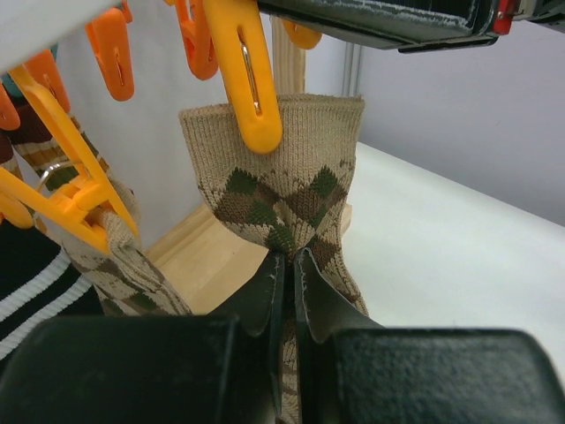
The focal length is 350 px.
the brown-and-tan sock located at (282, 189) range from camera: 5.3 inches
